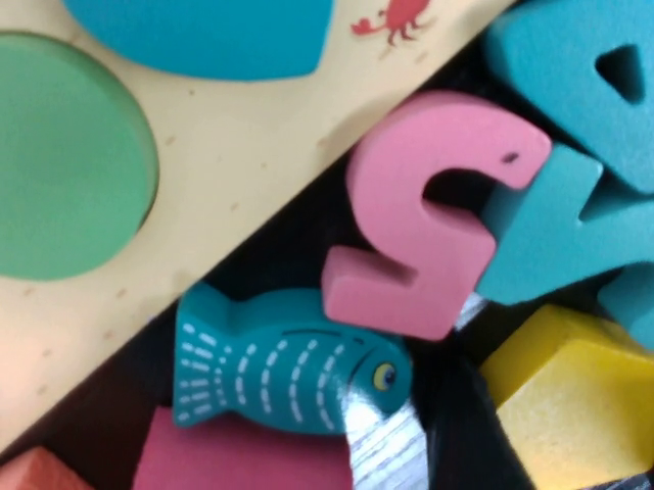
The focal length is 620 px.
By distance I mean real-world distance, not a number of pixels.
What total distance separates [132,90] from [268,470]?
65mm

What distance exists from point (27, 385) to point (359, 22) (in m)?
0.080

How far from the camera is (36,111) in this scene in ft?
0.265

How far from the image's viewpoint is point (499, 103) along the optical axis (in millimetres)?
95

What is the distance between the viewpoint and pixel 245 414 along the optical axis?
4.09 inches

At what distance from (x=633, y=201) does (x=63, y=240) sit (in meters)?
0.083

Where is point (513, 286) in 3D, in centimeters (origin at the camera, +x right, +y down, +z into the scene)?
(2.9, 0.6, 9.7)

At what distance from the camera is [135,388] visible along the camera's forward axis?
114mm

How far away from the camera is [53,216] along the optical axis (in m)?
0.087

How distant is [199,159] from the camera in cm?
9.0

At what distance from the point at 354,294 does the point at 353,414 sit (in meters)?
0.023

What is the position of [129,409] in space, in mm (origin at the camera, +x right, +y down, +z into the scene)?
(-37, 30, 117)

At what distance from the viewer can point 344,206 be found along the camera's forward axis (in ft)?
0.334

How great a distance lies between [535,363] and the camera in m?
0.103

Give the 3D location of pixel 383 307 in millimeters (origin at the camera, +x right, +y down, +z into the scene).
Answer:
(9, 9, 98)

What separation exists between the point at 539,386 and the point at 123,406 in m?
0.074

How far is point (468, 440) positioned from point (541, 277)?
29 mm

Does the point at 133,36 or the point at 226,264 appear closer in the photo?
the point at 133,36

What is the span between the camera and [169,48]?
3.11 inches
